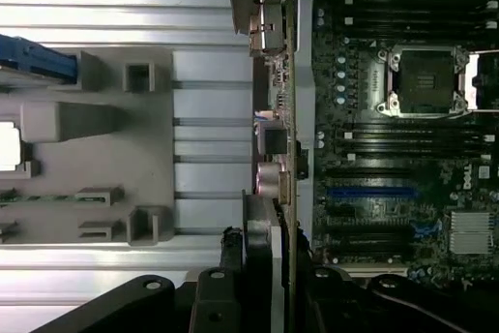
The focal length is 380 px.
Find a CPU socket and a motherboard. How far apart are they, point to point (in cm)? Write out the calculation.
CPU socket: at (425, 74), depth: about 39.2 cm
Motherboard: at (435, 164), depth: about 39.9 cm
Difference in the image plane: about 9.5 cm
Depth difference = 39.9 - 39.2 = 0.7 cm
Distance = sqrt(difference in the image plane^2 + depth difference^2) = sqrt(9.5^2 + 0.7^2) = 9.5 cm
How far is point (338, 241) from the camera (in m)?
0.399
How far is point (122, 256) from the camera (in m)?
0.409
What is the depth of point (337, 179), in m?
0.396
